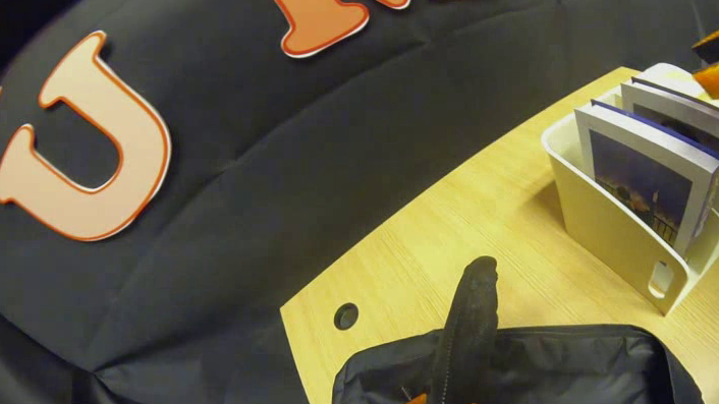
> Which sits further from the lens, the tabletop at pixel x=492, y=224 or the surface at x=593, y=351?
tabletop at pixel x=492, y=224
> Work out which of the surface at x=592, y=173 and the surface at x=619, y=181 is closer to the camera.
surface at x=619, y=181
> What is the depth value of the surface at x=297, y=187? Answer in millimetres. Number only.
526
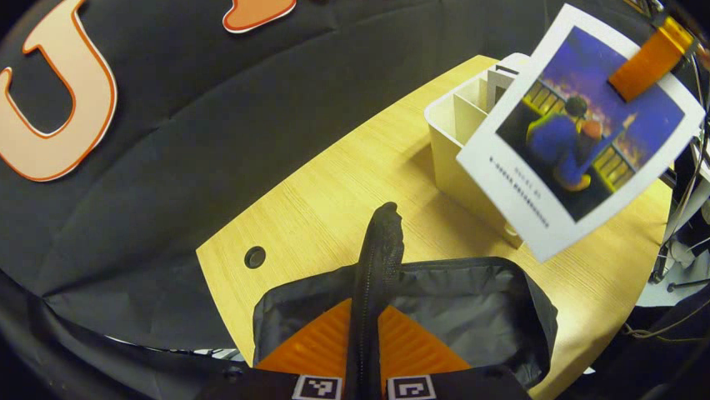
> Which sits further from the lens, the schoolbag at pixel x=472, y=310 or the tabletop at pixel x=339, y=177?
tabletop
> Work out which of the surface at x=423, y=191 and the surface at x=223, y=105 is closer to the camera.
surface at x=223, y=105
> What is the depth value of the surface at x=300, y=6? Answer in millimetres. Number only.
313
